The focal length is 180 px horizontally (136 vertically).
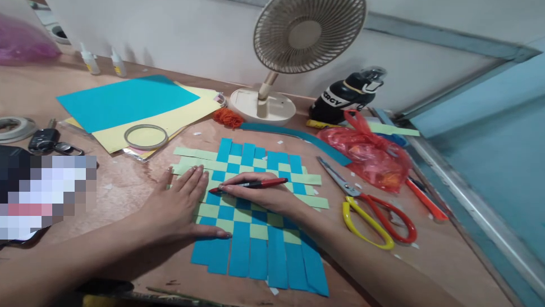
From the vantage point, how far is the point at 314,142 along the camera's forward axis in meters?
0.507

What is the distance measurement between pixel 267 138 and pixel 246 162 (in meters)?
0.116

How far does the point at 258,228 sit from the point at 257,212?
0.031 m

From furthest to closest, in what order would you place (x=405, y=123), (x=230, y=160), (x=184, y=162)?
(x=405, y=123) → (x=230, y=160) → (x=184, y=162)

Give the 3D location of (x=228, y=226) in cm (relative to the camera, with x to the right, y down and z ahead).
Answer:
(-7.2, 15.8, 29.2)

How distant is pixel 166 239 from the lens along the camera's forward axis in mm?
210

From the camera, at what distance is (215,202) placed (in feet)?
1.006

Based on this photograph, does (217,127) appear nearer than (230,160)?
No

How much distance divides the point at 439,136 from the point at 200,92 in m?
0.887

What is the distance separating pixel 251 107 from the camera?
464 mm

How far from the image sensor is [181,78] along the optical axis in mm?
490

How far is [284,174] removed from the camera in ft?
1.337

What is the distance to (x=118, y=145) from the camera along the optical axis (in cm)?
27.6

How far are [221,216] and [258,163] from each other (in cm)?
16.0

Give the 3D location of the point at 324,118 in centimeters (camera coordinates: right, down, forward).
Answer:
(14.3, -13.5, 57.5)

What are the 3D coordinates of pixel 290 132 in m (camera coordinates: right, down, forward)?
(0.043, -0.074, 0.497)

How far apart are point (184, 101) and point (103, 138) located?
244mm

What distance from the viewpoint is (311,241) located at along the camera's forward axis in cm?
33.6

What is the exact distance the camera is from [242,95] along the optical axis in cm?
48.6

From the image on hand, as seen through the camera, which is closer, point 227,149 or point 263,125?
point 227,149

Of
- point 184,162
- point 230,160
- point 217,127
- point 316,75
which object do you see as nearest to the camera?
point 184,162

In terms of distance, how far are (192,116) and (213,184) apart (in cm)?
22.8

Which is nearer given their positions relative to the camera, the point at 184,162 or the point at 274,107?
the point at 184,162
